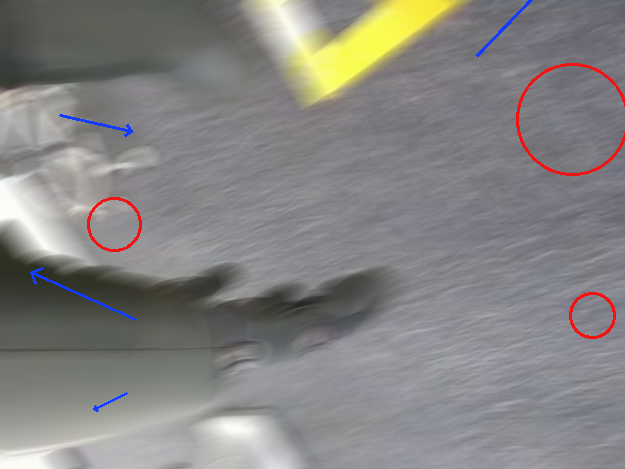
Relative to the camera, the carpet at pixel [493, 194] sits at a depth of 61.6 cm.
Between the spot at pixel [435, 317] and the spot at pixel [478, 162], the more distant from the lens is the spot at pixel [435, 317].
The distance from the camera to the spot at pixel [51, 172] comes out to 104.8 cm.
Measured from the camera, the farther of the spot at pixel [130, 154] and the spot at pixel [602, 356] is the spot at pixel [130, 154].
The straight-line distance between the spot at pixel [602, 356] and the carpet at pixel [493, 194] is 29.3 cm.
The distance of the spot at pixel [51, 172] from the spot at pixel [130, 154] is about 31.3 cm.
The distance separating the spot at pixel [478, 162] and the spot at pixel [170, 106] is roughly 56.5 cm.
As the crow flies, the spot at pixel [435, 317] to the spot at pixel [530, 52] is 42.8 cm.
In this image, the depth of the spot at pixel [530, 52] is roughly 52.3 cm.
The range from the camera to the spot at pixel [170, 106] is 80.6 cm.
